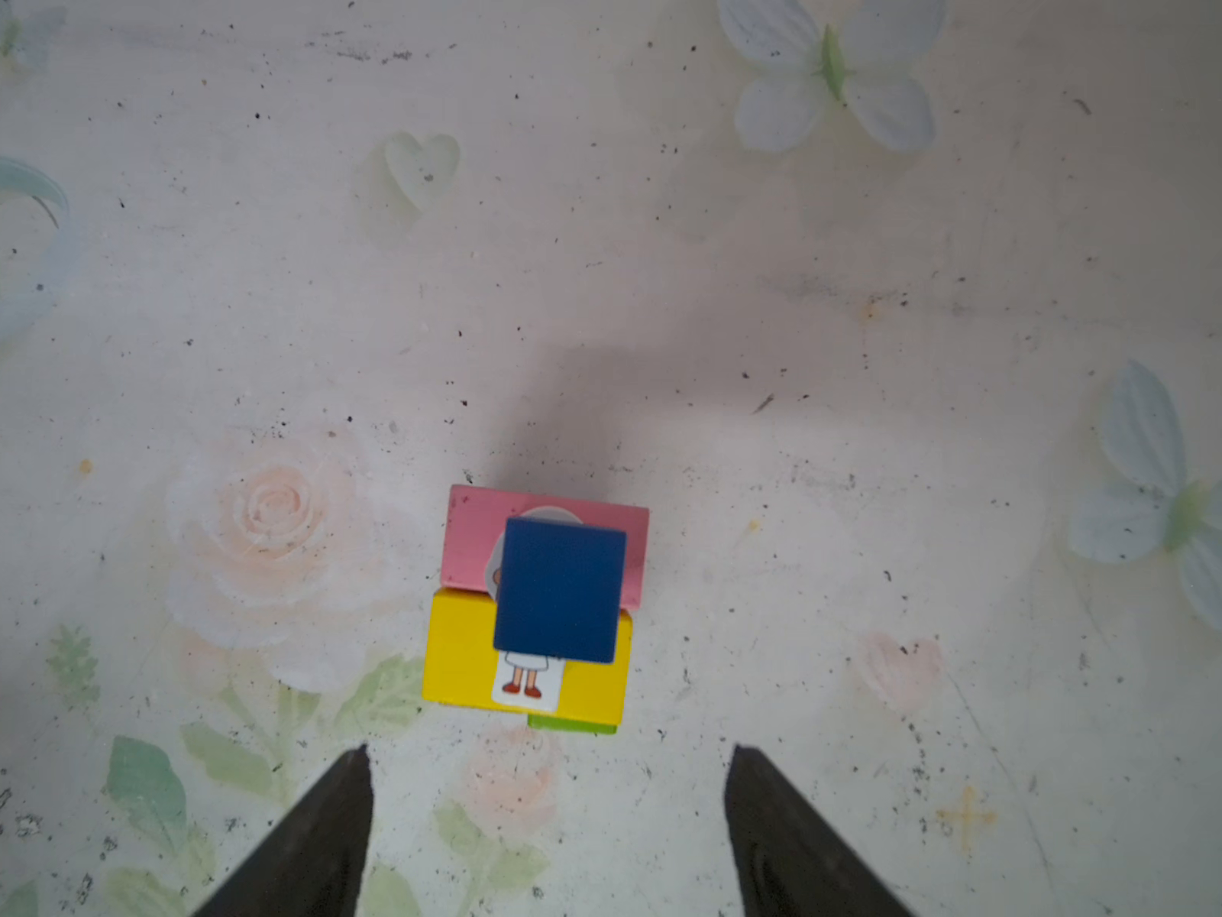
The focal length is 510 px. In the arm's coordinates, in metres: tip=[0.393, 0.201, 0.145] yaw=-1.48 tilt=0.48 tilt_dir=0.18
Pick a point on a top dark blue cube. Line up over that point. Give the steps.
Top dark blue cube: pixel (559, 587)
Spot straight below the gripper: (552, 689)
Offset right in the picture ≈ 0.003 m
Offset up in the picture ≈ 0.028 m
Picture right, in the arm's axes = (cos(yaw), sin(yaw)) = (cos(-1.48), sin(-1.48)) = (0.091, -0.996)
Picture up, in the arm's axes = (-sin(yaw), cos(yaw)) = (0.996, 0.091)
Move = offset right * picture right + offset up * picture up = 0.003 * (0.091, -0.996) + 0.028 * (0.996, 0.091) = (0.028, 0.000) m
Target = tip + move = (0.393, 0.201) + (0.028, 0.000) = (0.421, 0.201) m
Distance to move = sqrt(0.028^2 + 0.000^2) = 0.028 m
Lined up already (within 0.02 m)? 0.028 >= 0.02, so no
